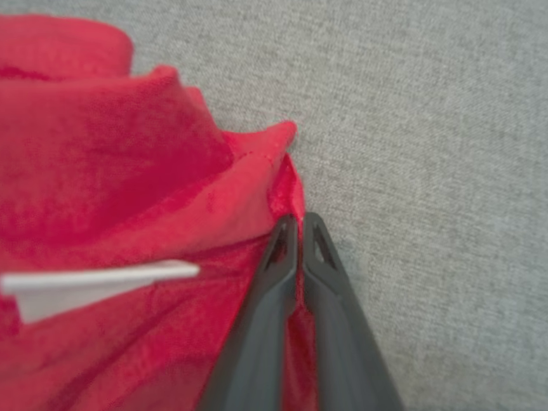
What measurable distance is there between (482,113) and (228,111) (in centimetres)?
8.8

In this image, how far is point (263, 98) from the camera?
0.347 feet

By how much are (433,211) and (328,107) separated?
49 millimetres

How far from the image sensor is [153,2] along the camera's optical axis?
11.3cm

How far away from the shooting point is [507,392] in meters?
0.093

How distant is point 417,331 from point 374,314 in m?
0.014

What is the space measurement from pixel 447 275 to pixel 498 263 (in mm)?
17

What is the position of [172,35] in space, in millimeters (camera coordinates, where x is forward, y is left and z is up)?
(110, 36, 60)

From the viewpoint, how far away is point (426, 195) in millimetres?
100

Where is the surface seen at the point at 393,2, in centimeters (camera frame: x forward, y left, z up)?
(11.2, -4.5, 7.6)

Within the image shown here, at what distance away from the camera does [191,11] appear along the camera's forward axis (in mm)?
112

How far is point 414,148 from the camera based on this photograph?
10.3cm

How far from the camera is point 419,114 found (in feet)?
0.343

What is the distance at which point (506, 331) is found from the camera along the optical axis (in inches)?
3.73

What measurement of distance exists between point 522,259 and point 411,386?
2.12 inches

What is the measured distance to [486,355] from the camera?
0.094 m

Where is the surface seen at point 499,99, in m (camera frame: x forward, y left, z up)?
(0.105, -0.080, 0.037)

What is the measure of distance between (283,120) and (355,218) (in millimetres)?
40

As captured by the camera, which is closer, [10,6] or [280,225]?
[280,225]
